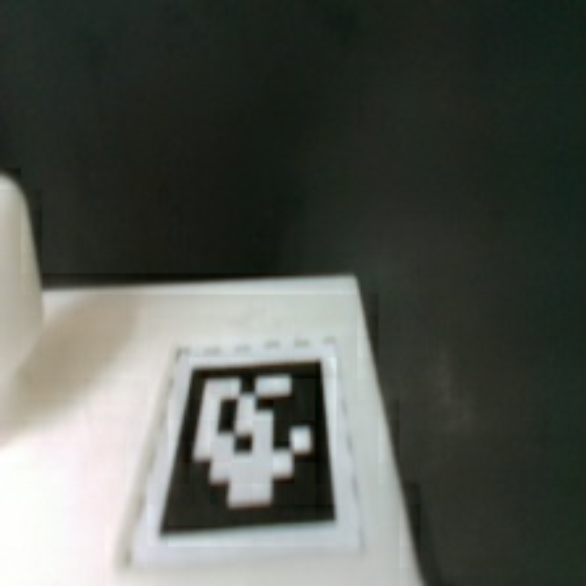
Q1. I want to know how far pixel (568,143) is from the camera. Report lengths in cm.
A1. 11.7 cm

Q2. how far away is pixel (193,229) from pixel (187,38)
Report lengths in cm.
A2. 3.1 cm

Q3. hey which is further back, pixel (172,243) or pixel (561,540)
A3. Pixel (561,540)

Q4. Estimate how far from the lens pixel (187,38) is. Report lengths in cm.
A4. 11.1 cm

